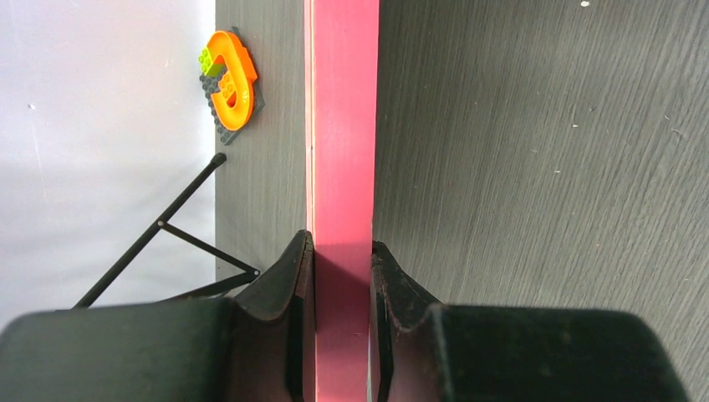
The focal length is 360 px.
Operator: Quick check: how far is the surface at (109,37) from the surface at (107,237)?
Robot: 11.9 inches
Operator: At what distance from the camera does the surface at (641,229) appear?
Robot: 9.5 inches
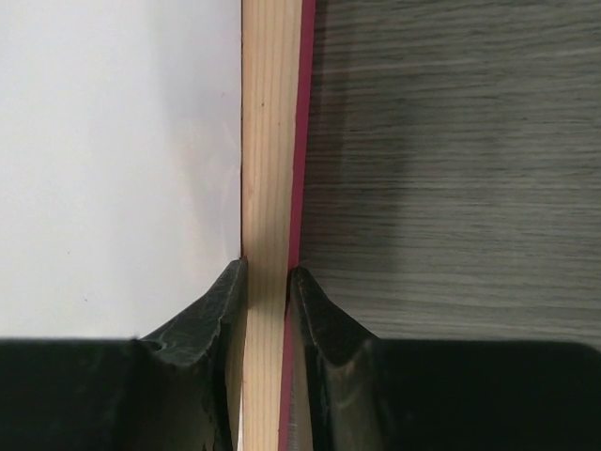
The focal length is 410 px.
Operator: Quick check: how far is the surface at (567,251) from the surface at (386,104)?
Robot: 3.0 inches
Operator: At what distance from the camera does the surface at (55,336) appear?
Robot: 8.0 inches
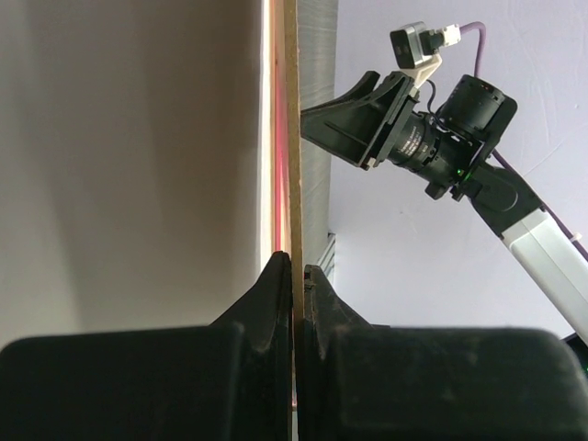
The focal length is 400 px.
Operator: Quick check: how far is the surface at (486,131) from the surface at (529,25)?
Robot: 12.4 inches
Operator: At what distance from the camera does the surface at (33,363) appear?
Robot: 1.3 inches
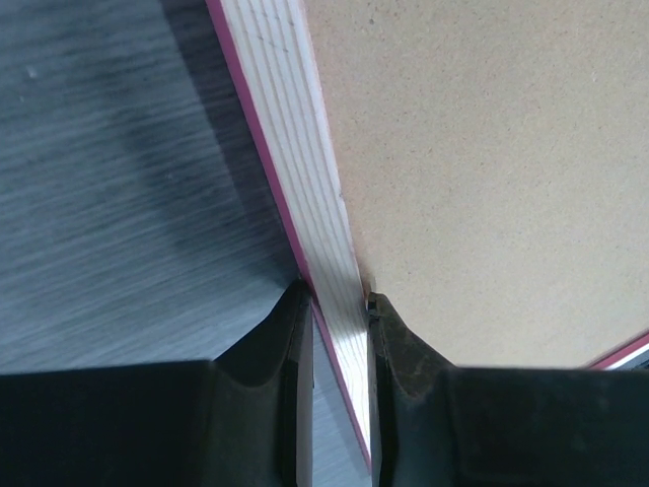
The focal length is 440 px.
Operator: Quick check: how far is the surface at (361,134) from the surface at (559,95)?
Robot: 2.8 inches
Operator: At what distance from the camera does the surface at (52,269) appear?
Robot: 4.5 inches
